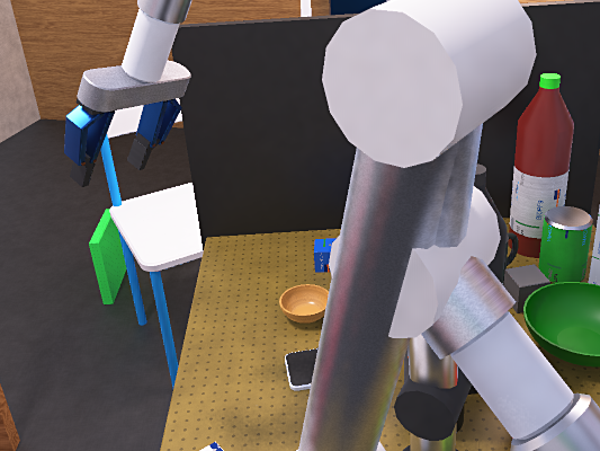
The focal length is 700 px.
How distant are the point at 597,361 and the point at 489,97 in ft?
2.161

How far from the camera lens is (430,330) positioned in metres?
0.480

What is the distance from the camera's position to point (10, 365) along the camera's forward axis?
229.4cm

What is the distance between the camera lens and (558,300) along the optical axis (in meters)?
1.050

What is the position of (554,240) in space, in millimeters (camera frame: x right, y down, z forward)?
(401, 24, 1092)

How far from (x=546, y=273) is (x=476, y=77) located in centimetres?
84.9

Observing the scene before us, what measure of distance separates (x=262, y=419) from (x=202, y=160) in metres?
0.512

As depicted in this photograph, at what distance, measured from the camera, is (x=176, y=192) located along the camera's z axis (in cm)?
225.6

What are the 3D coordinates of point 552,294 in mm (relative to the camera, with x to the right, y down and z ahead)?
(380, 104, 1049)

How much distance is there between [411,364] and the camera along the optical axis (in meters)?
0.710

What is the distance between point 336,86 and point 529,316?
73.1 cm

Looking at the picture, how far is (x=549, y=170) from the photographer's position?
1.113m

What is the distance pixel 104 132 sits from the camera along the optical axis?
73.4 cm

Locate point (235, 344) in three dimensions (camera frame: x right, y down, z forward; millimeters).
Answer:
(-96, 177, 1059)

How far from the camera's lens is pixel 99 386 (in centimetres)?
218.0

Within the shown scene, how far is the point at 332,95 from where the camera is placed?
0.396 meters

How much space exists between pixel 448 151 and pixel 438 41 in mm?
82
